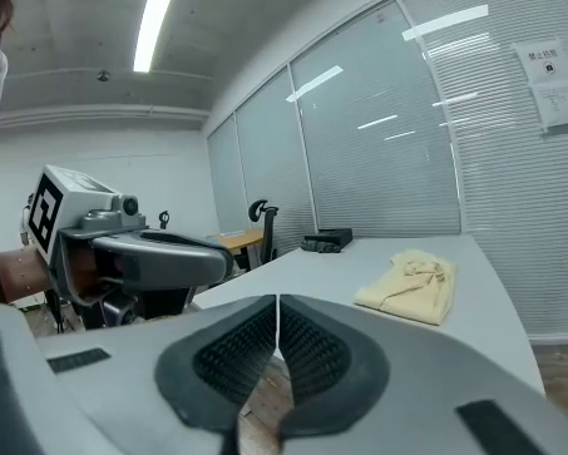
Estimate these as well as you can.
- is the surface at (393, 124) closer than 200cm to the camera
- yes
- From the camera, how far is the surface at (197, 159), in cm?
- 292cm
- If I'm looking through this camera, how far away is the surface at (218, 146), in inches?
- 103in
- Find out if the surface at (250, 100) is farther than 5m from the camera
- no
